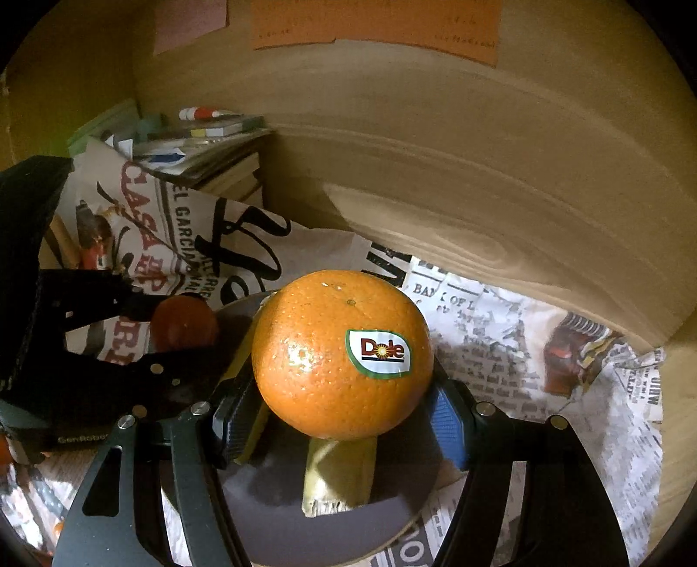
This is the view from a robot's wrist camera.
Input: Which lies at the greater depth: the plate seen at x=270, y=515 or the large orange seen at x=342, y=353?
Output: Looks like the plate.
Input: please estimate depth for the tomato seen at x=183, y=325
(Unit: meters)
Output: Around 0.133 m.
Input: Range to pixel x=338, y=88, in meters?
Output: Looks like 0.170 m.
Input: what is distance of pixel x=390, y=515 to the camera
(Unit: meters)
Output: 0.108 m, roughly.
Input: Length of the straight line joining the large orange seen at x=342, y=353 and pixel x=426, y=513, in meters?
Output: The distance is about 0.135 m.
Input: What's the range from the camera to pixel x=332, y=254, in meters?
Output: Depth: 0.249 m.
